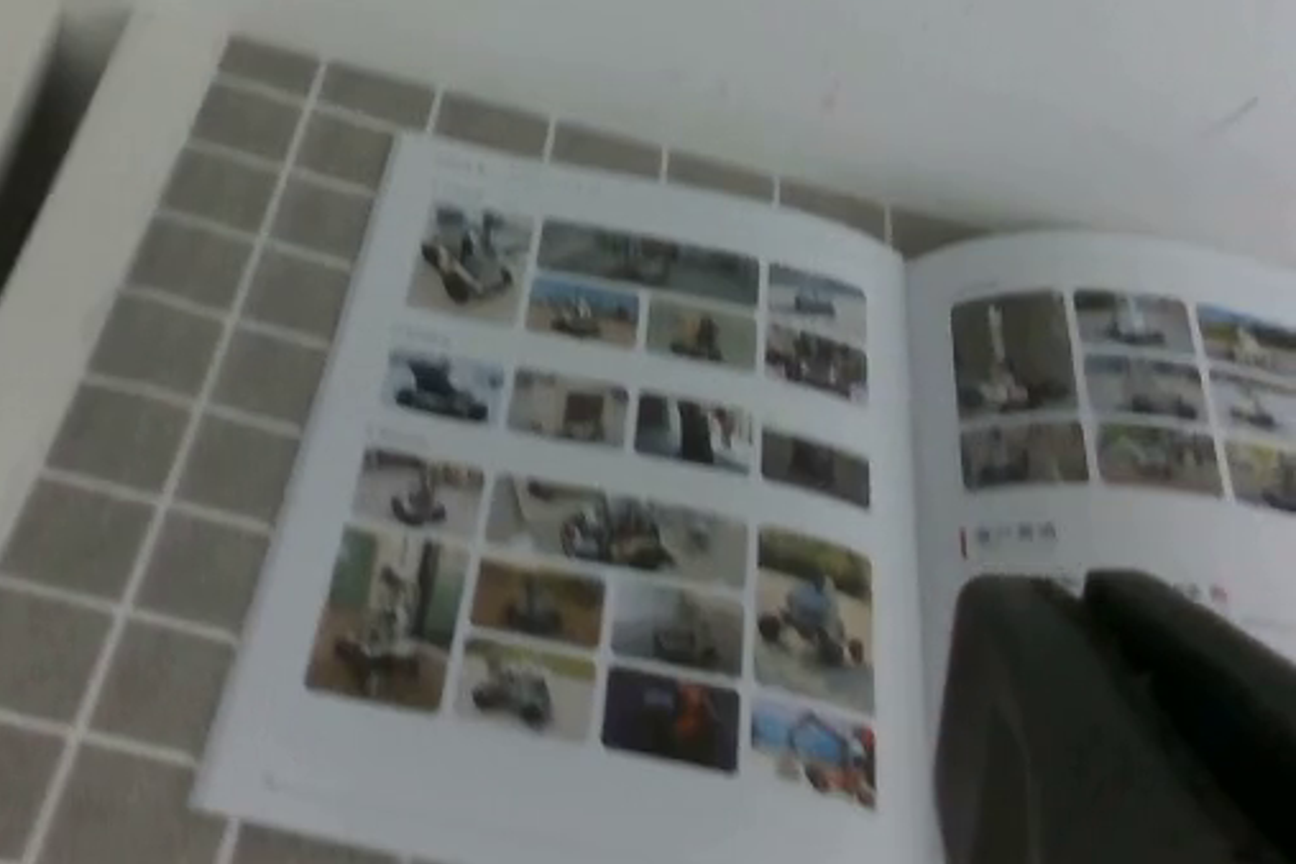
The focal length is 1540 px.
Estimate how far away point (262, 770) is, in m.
0.457
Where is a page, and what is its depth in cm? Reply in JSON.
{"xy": [584, 627], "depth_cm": 50.8}
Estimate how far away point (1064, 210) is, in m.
0.651
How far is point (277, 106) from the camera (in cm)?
65.8
